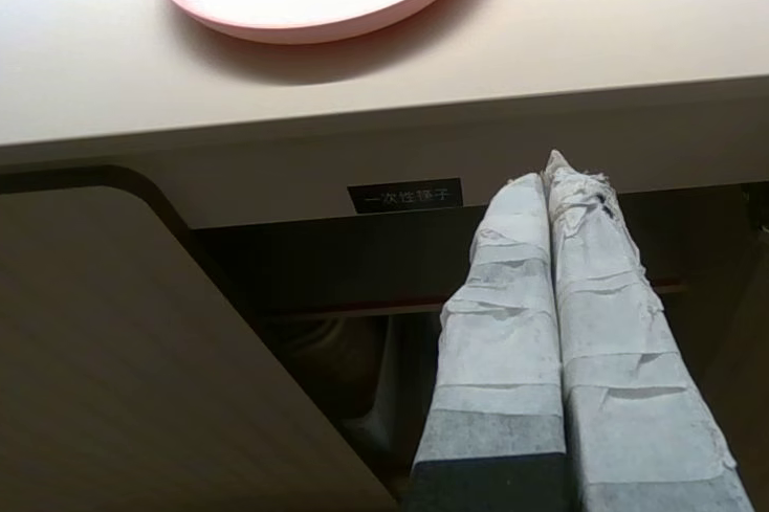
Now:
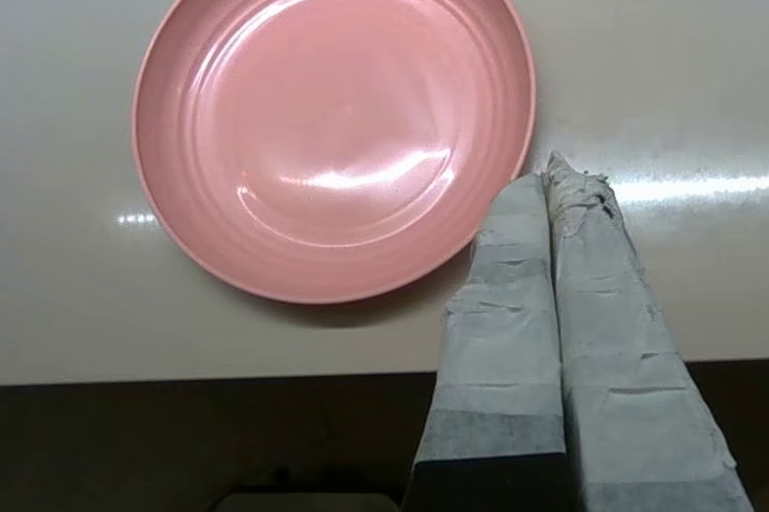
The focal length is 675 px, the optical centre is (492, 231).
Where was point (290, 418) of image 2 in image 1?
out of view
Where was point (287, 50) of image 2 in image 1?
out of view
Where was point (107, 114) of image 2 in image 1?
out of view
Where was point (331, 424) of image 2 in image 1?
out of view
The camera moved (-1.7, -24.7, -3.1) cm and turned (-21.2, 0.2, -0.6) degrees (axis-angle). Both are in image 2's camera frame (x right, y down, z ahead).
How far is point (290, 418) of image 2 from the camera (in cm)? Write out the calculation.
In image 1: out of view, so can't triangulate
Depth by eye ≈ 123.7 cm
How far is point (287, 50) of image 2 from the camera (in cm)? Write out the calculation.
In image 1: out of view, so can't triangulate
Depth by eye ≈ 35.1 cm
